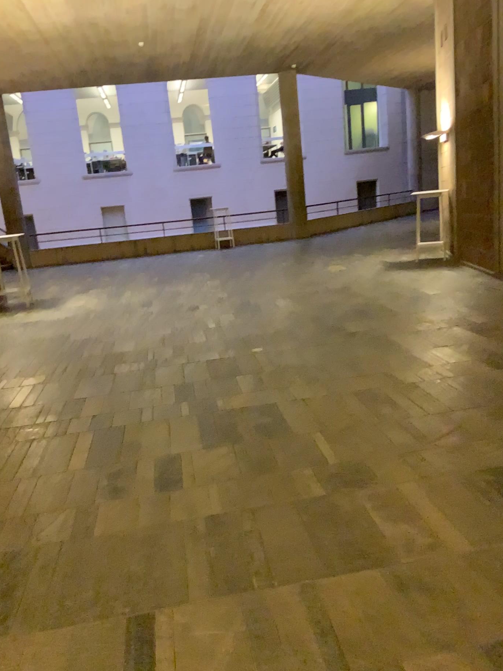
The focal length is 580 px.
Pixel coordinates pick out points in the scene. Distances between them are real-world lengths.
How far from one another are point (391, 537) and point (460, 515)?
0.35 m

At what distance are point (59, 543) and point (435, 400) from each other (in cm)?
248

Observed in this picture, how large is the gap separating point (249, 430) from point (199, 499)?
86 cm

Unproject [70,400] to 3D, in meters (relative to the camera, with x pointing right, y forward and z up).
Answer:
(-1.43, 4.63, -0.52)

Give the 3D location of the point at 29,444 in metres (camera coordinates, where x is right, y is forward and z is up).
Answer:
(-1.46, 3.84, -0.72)

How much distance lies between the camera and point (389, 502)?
2.73 metres

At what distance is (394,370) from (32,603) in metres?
3.07

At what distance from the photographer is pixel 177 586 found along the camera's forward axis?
2.28 metres

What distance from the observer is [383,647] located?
1.89m

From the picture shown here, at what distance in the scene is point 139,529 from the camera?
8.89 ft

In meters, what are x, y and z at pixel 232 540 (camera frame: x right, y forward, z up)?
(-0.08, 2.56, -0.90)

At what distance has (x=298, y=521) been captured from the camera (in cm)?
266

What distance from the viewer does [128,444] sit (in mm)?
3695

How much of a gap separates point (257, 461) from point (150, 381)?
1.84 m

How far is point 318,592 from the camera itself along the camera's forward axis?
2175 mm

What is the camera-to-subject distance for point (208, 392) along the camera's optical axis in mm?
4503

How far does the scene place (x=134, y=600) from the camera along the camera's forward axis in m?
2.22

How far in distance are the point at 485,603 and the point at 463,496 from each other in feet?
2.37
